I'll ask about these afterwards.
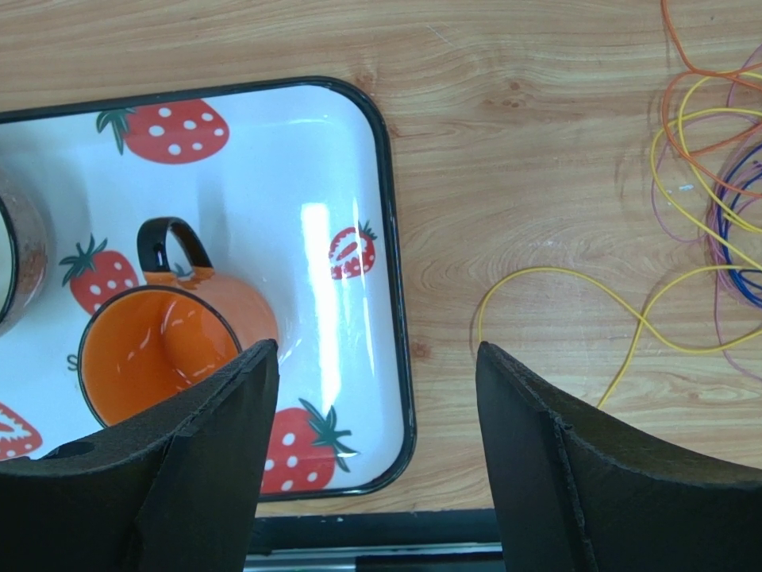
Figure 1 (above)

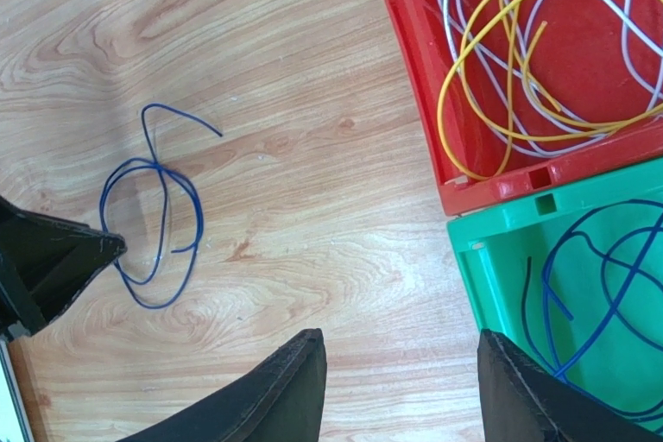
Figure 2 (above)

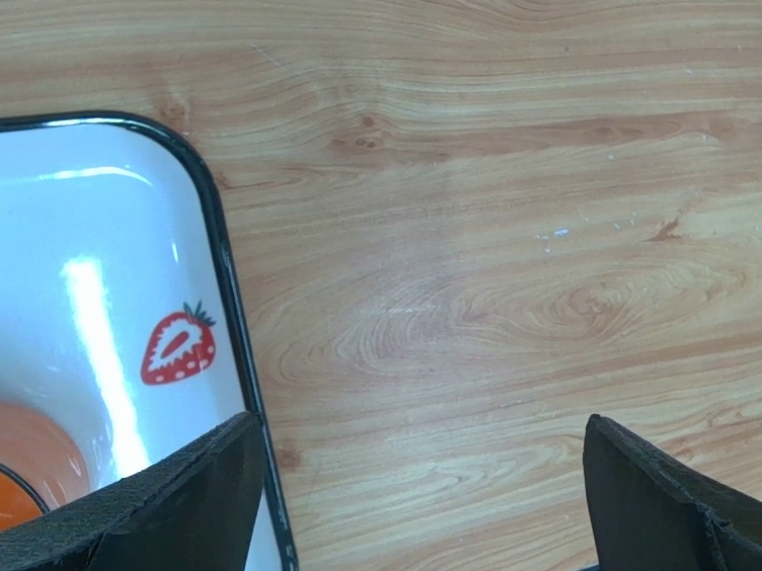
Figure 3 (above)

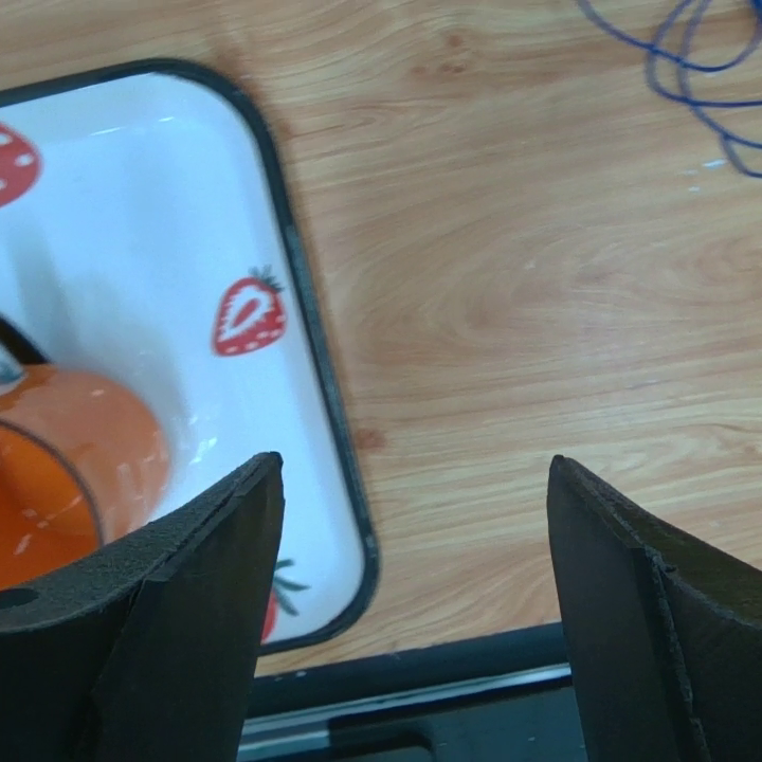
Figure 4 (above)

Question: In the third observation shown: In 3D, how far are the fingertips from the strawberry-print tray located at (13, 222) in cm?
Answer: 23

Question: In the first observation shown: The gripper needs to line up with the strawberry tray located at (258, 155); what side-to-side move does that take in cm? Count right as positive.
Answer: -8

